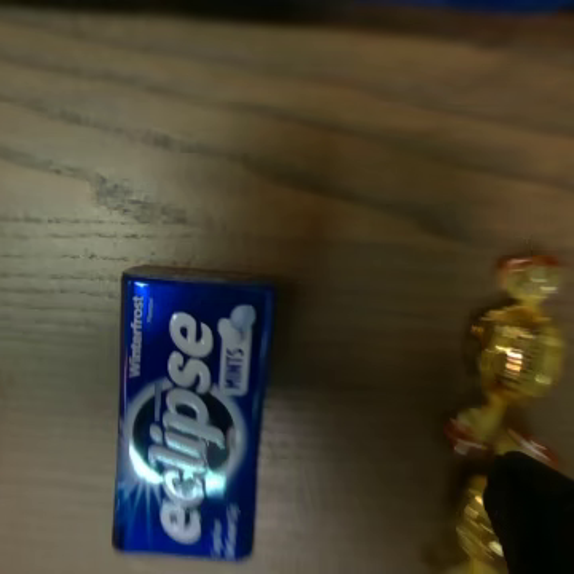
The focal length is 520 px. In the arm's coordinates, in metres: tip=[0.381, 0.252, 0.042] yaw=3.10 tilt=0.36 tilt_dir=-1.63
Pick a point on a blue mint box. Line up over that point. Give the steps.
Blue mint box: at (196, 316)
Where the gripper would land: (250, 395)
Gap right in the picture ≈ -0.014 m
Gap up in the picture ≈ 0.020 m
Picture right, in the arm's axes = (cos(yaw), sin(yaw)) = (cos(3.10), sin(3.10)) = (-0.999, 0.042)
Picture up, in the arm's axes = (-sin(yaw), cos(yaw)) = (-0.042, -0.999)
Move = gap right × picture right + gap up × picture up = -0.014 × (-0.999, 0.042) + 0.020 × (-0.042, -0.999) = (0.013, -0.021) m
New position = tip + move = (0.381, 0.252) + (0.013, -0.021) = (0.394, 0.231) m
Distance to move = √(0.013² + (-0.021)²) = 0.025 m
Lined up to begin with (within 0.02 m)? 0.025 ≥ 0.02, so no
